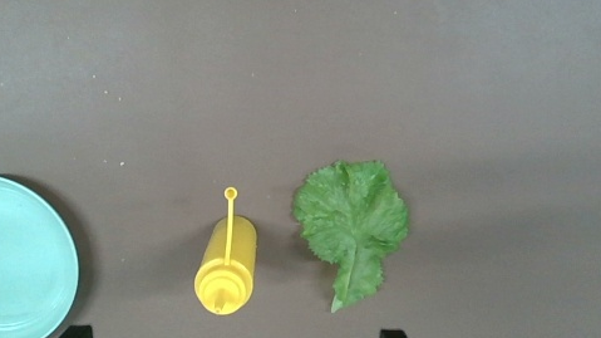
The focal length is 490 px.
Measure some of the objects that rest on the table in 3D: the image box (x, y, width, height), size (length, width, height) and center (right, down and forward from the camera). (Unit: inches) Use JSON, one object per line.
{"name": "yellow plastic bottle", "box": [194, 187, 63, 128], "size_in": [2.6, 1.8, 6.3], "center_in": [-2.4, 2.6, 17.7]}
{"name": "green leaf", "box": [294, 161, 114, 151], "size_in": [5.9, 4.3, 0.9], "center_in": [2.4, 2.6, 20.8]}

